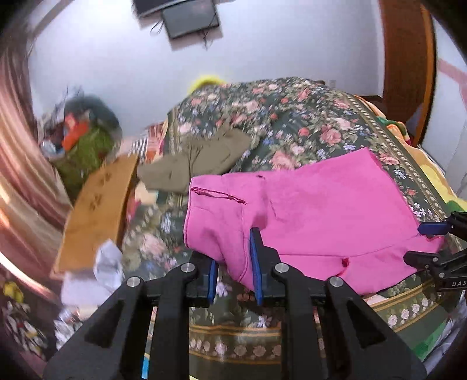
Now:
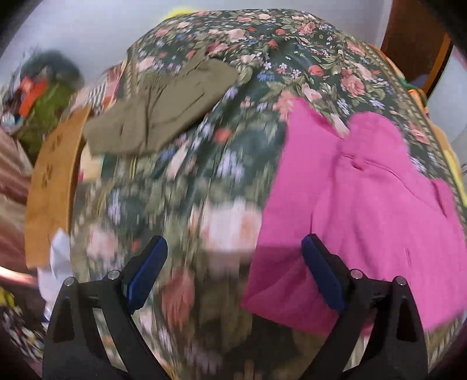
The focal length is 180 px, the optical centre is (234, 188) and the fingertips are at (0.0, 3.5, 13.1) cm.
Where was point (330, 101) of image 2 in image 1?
[311, 153]
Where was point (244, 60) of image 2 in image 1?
[255, 130]
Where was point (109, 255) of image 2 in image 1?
[157, 252]
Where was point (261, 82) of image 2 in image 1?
[265, 146]
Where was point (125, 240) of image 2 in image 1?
[171, 245]
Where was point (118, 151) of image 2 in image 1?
[168, 189]
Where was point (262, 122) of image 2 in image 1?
[262, 170]
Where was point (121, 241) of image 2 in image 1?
[167, 245]
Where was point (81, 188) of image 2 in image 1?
[140, 209]
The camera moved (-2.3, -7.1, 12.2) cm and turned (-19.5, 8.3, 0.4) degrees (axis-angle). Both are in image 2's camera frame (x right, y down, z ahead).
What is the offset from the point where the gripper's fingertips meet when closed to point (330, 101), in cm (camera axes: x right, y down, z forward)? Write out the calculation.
Same point in image 1: (311, 153)
Lens distortion: too large to triangulate
Depth by eye ≈ 20.6 cm
Right of the camera ≈ 13.6 cm
Down from the camera ≈ -12.2 cm
Offset = (right, down, depth) − fingertips = (13.6, -12.2, 20.6) − (0.0, 3.5, 13.1) = (13.6, -15.7, 7.5) cm
Would the fingertips close on that exact spot? no
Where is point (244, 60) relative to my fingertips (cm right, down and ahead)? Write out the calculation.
Same point in image 1: (255, 130)
Lens distortion: large, but it has little effect on this depth
With the camera's turn undone = (255, 130) rotated by (19.5, -8.3, -0.4) degrees = (229, 51)
Parallax in x = 229 − 244 = -15 px
Pixels from centre = 229 − 234 = -5 px
Depth = (focal length × move right − pixels from centre × move ahead) ÷ parallax = (180 × (-2.3) − (-5) × 12.2) ÷ (-15) = (-414 − (-61)) ÷ (-15) = -353 ÷ (-15) = 23.5 cm
Right of the camera ≈ 1.5 cm
Down from the camera ≈ -20.4 cm
Offset = (right, down, depth) − fingertips = (1.5, -20.4, 23.5) − (0.0, 3.5, 13.1) = (1.5, -23.9, 10.4) cm
Would the fingertips close on that exact spot? no
